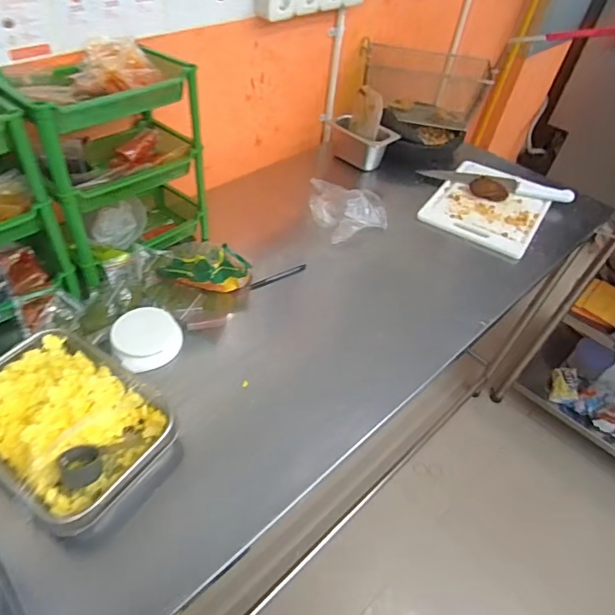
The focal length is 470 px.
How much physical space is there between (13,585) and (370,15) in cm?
148.9

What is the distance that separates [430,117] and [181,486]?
1.224 meters

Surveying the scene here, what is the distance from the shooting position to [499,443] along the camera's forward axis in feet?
6.265

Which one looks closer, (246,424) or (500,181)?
(246,424)

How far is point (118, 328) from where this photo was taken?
0.770m

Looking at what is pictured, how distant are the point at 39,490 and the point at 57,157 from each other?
485 mm

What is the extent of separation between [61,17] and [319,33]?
2.213 feet

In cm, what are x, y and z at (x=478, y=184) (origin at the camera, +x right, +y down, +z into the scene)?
(42.8, -31.6, 126.0)

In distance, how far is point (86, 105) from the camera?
69.3 centimetres

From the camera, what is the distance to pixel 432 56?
1.754 meters

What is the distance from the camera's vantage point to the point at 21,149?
2.117ft

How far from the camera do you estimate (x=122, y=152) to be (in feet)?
2.921

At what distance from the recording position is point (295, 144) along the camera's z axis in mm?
1394

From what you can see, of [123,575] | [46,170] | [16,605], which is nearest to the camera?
[16,605]

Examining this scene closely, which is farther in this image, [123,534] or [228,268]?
[228,268]

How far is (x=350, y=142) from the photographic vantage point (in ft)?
4.293

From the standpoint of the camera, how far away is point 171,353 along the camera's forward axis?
0.766m

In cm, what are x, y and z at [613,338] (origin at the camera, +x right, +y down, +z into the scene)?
(88.8, 9.2, 147.7)

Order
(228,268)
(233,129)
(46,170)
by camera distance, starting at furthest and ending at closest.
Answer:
(233,129) > (228,268) > (46,170)

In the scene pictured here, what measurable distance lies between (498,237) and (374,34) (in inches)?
27.54

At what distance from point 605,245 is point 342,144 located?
77.6cm

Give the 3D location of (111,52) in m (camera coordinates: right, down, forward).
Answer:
(-0.358, -0.461, 0.815)
